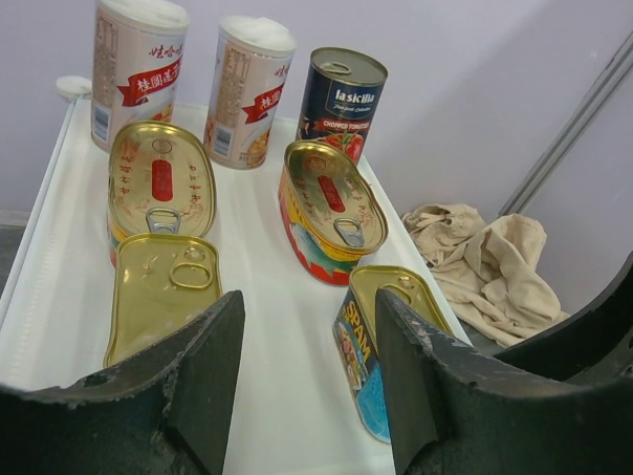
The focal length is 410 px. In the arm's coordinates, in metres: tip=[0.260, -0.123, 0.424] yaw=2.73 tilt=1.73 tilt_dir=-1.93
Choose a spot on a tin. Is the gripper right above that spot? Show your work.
Tin: at (346, 79)
Where the gripper would land: (252, 430)
Offset right in the picture ≈ 0.034 m
Offset up in the picture ≈ 0.268 m
Picture right, in the arm's axes = (cos(yaw), sin(yaw)) = (cos(2.73), sin(2.73)) = (-0.916, 0.400)
Picture up, in the arm's axes = (-sin(yaw), cos(yaw)) = (-0.400, -0.916)
Move = offset right * picture right + offset up * picture up = 0.034 * (-0.916, 0.400) + 0.268 * (-0.400, -0.916) = (-0.138, -0.232) m
New position = tip + move = (0.260, -0.123) + (-0.138, -0.232) = (0.122, -0.355) m
Length of the move = sqrt((-0.138)^2 + (-0.232)^2) = 0.270 m
Lined up (within 0.02 m)? 0.270 >= 0.02, so no
